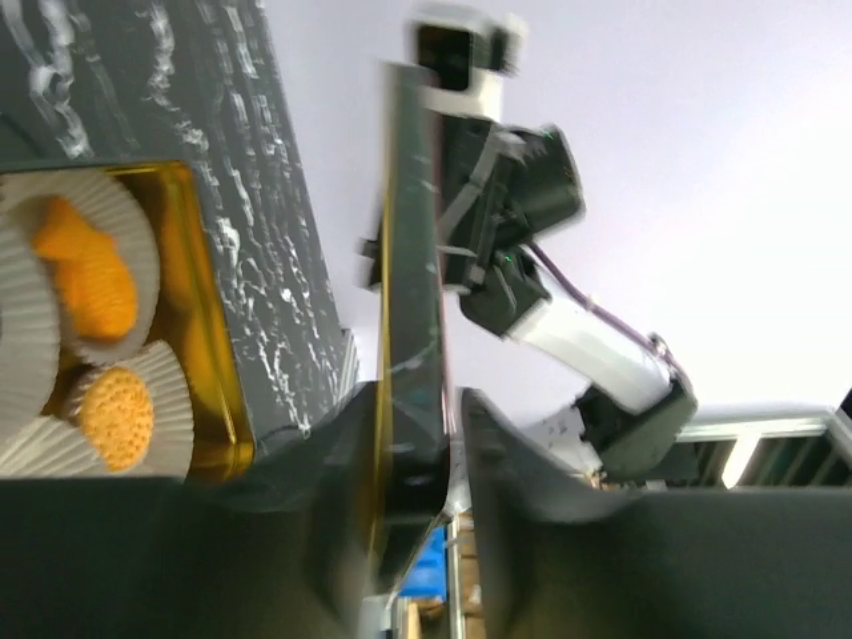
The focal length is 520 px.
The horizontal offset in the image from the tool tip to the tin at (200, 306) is 11.5 cm left.
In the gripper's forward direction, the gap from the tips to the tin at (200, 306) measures 9.6 cm.
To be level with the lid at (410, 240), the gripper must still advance 2.4 cm.
